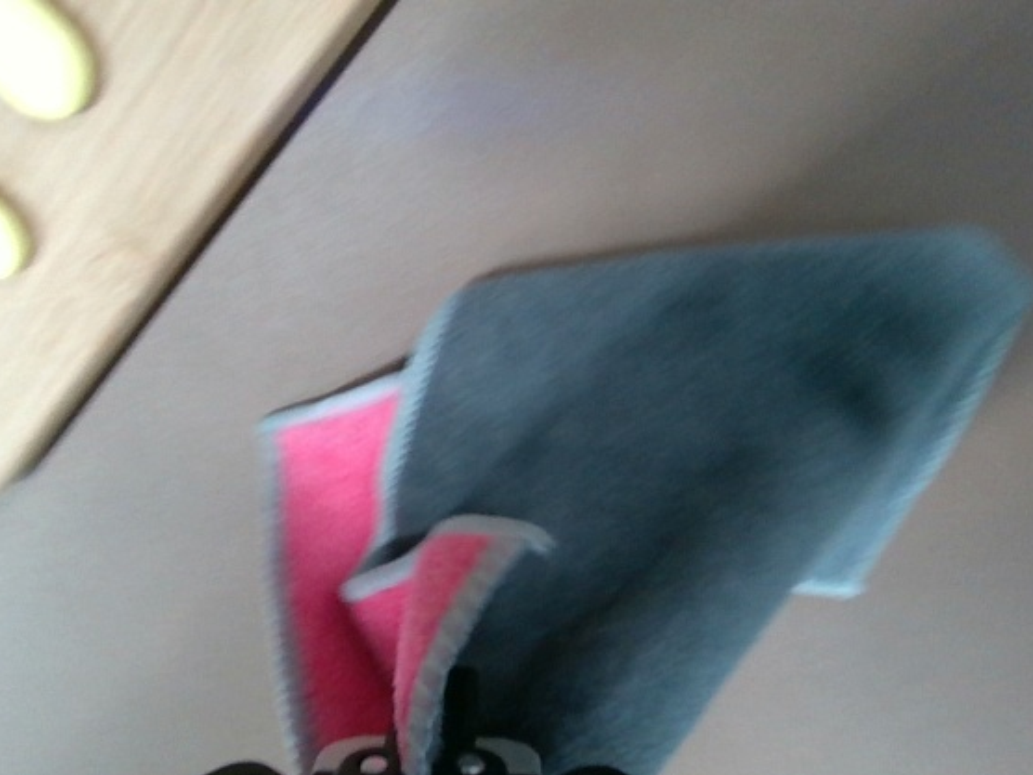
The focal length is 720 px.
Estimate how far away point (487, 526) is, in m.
0.188
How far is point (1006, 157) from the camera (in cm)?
16.6
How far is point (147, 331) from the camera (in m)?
0.205
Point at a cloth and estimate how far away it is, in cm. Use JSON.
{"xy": [617, 454], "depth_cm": 19.6}
